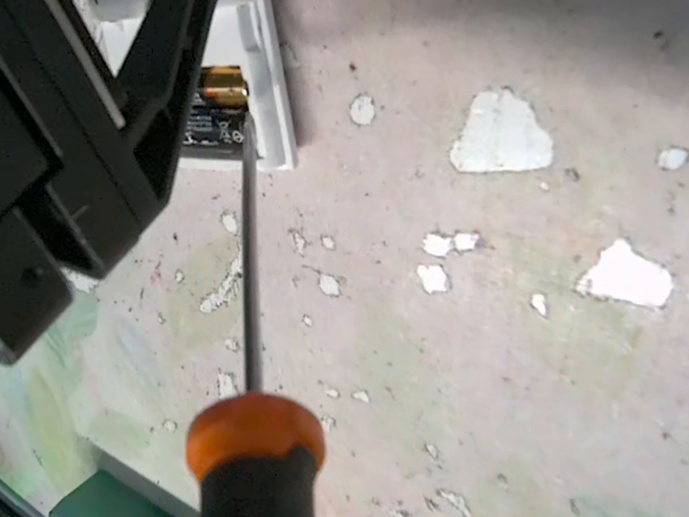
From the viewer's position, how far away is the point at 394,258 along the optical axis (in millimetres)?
177

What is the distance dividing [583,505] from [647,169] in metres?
0.080

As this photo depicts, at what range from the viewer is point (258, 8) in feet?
0.514

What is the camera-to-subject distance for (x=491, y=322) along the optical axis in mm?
170

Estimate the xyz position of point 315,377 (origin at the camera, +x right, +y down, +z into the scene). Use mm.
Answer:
(-10, 31, 208)

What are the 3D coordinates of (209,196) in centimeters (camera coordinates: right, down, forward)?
(-4.0, -1.7, 20.1)

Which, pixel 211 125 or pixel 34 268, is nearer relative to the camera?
pixel 34 268

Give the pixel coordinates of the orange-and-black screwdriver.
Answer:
[255,496]

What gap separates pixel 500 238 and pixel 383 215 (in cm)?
2.8

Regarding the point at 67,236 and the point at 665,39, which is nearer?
the point at 67,236

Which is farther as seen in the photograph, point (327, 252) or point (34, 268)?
point (327, 252)

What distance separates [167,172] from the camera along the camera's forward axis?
0.117m

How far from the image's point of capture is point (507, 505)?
191 mm

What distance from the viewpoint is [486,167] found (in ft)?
0.507

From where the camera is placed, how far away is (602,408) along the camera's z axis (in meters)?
0.166

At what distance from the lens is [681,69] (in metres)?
0.129

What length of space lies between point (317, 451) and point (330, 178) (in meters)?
0.091

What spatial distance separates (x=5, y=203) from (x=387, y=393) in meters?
0.125
